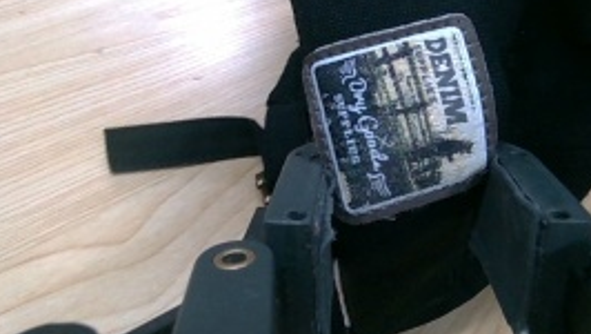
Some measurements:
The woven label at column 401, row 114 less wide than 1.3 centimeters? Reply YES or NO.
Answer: NO
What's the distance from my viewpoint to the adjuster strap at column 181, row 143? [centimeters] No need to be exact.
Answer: 19 centimeters
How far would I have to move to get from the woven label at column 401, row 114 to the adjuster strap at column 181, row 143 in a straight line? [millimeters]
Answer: 138 millimeters
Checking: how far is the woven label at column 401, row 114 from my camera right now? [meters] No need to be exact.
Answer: 0.08 meters
